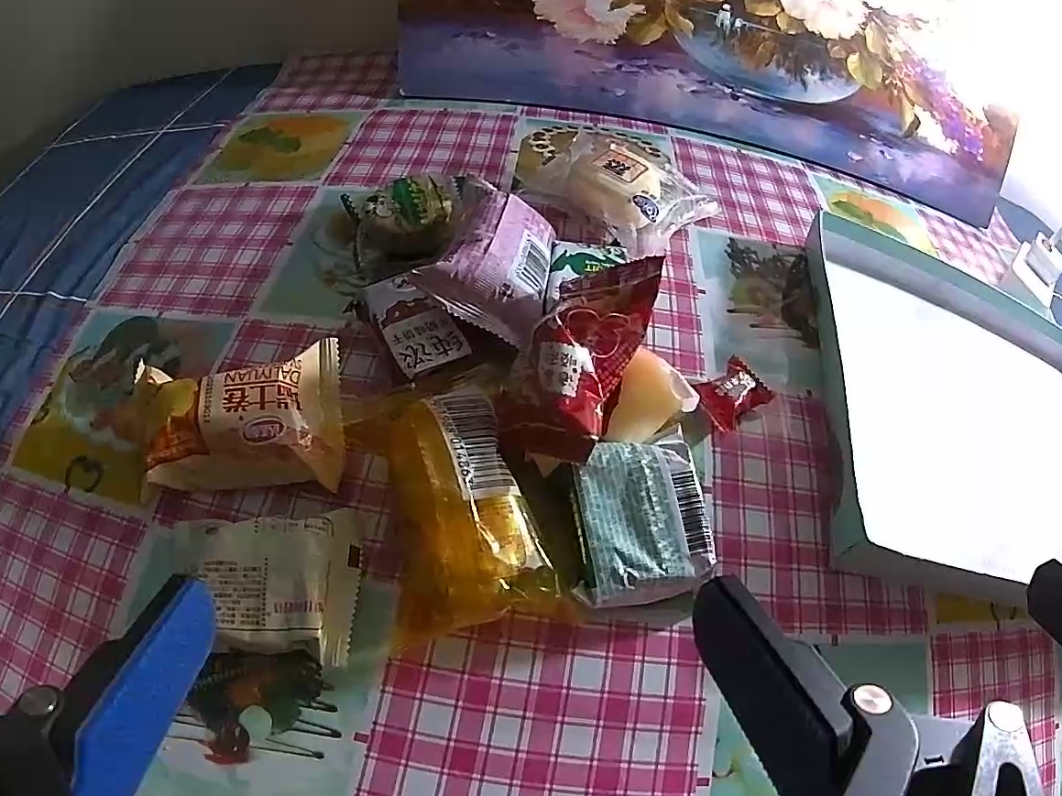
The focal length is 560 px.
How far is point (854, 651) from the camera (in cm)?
18.1
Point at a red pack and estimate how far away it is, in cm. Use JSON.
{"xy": [553, 403], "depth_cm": 19.0}
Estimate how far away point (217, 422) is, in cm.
21.6
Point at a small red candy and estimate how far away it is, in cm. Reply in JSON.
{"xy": [731, 395], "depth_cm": 23.6}
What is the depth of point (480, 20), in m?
0.37
